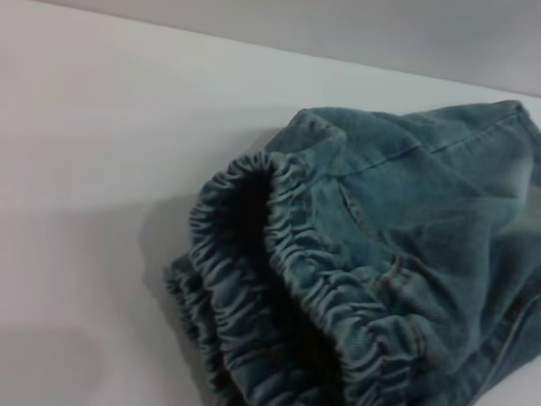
Between pixel [528, 188] and pixel [533, 79], the one that comes first in depth is pixel [528, 188].
The segment joining pixel [51, 57] and pixel [533, 79] has a length of 571mm.
The distance from the camera to pixel [51, 57] is 292mm.
The estimated depth of pixel [508, 92] from the camera is 630mm.
Out of pixel [410, 206] and pixel [93, 277], the one further from the camera is pixel [410, 206].
The camera is separated from pixel [368, 164] by 352mm.
